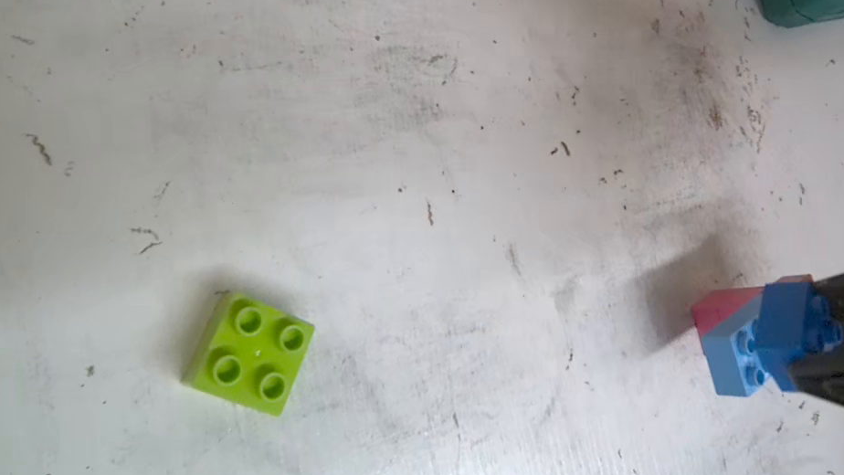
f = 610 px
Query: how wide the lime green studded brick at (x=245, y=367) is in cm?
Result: Roughly 3.4 centimetres.
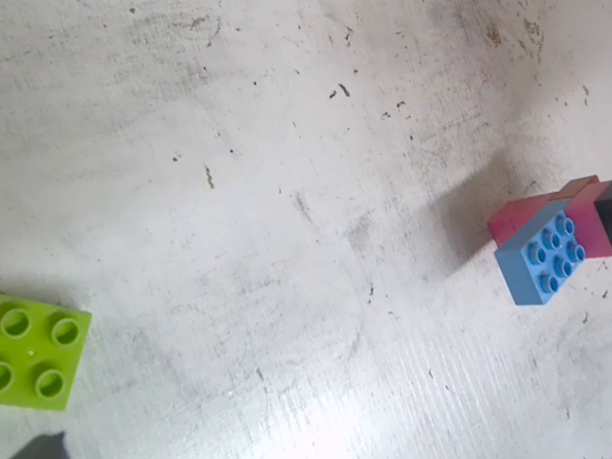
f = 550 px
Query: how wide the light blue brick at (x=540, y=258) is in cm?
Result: Roughly 5.1 centimetres.
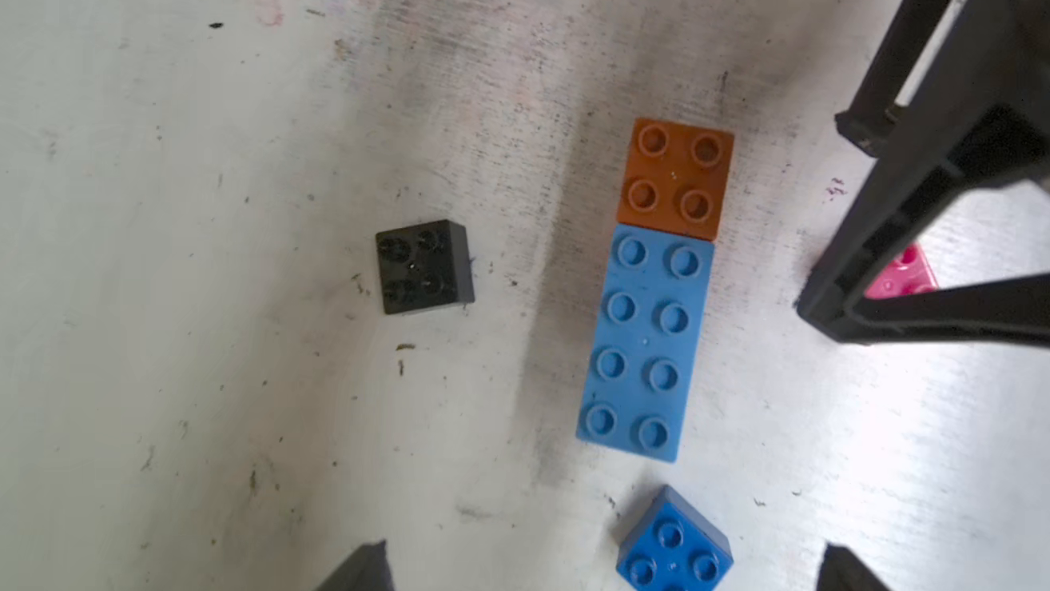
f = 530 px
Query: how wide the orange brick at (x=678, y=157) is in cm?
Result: Roughly 3.1 centimetres.
